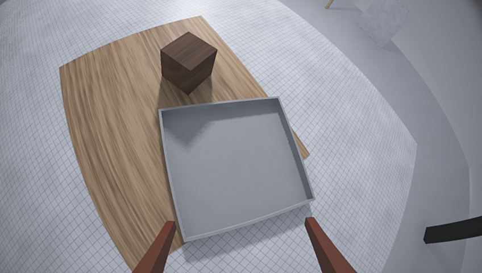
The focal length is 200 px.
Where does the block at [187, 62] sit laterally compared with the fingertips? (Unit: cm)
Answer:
I'd say 6.0 cm left.
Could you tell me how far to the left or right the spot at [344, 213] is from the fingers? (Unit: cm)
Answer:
Close to 16.2 cm right.
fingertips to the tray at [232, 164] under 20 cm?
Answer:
yes
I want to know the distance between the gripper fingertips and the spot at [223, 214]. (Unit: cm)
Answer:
approx 10.6 cm
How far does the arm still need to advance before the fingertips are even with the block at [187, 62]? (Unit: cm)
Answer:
That'd be 14.0 cm.
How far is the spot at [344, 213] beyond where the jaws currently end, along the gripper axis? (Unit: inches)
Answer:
4.8 in in the pointing direction.
